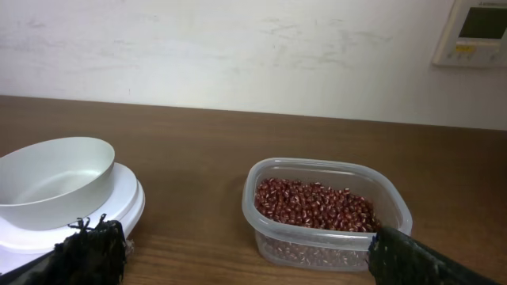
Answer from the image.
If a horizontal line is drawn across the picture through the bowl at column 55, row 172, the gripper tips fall below it.
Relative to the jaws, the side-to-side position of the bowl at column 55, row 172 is 9.5 in to the left.
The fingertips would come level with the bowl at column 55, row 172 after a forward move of 7.7 in.
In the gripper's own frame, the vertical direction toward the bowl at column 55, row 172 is down.
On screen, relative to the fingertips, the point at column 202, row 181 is higher.
